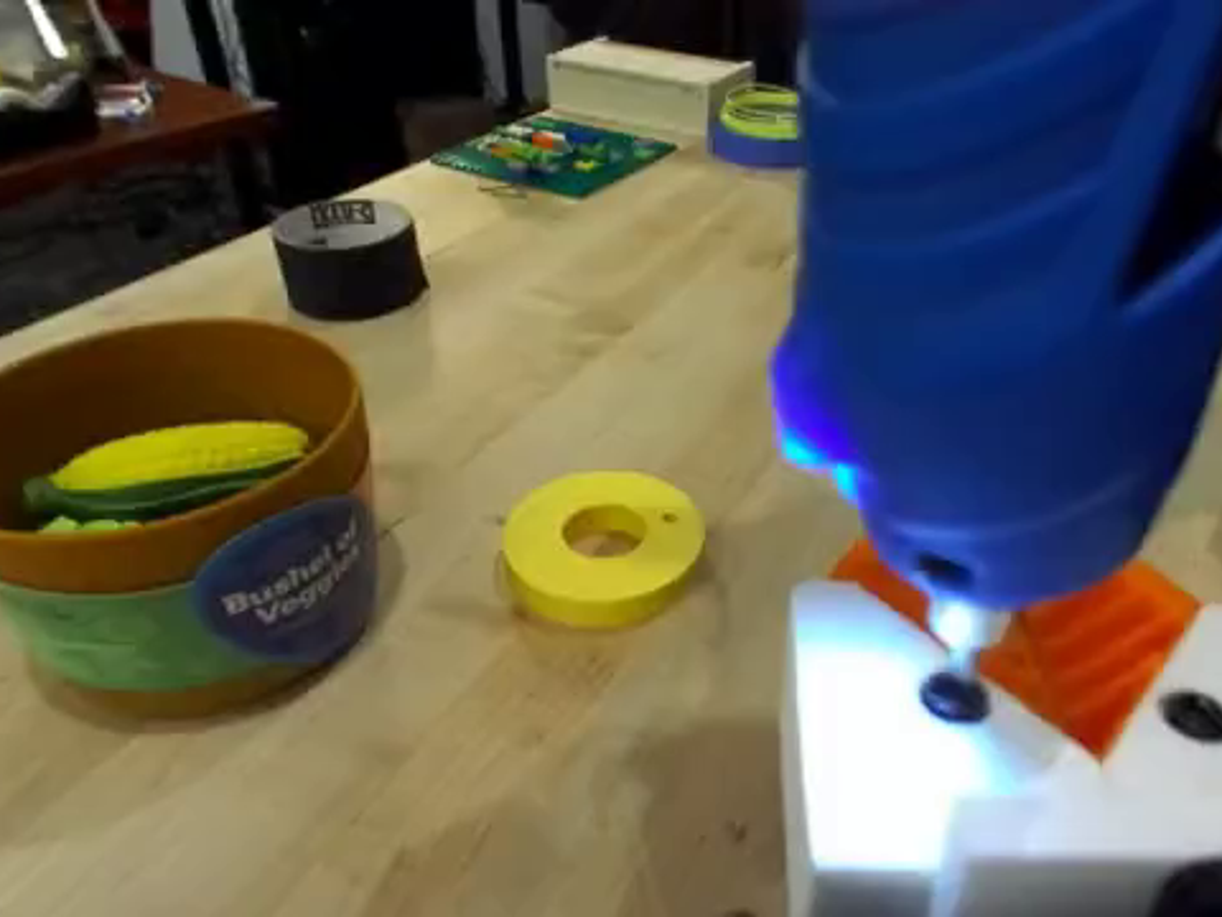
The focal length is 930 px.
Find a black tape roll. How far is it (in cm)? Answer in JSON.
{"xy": [344, 240], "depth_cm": 58.5}
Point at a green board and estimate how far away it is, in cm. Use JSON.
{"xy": [612, 154], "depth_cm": 84.8}
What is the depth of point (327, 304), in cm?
58.0
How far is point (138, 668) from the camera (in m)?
0.309
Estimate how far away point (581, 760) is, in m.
0.334
